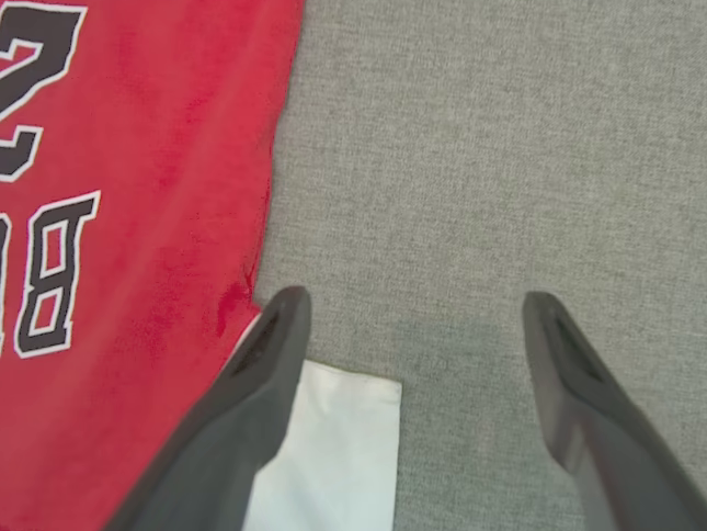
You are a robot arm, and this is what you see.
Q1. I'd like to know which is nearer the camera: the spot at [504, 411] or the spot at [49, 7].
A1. spot at [504, 411]

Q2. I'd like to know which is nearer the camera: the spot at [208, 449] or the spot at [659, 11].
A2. spot at [208, 449]

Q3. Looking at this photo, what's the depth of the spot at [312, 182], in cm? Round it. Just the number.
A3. 21

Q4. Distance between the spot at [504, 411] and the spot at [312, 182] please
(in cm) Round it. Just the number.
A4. 11

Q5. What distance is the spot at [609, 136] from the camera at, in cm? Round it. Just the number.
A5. 20

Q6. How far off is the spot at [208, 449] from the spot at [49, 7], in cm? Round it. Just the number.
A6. 25

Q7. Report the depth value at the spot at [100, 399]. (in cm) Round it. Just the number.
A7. 22

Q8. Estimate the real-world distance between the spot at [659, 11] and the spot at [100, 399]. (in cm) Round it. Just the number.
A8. 27

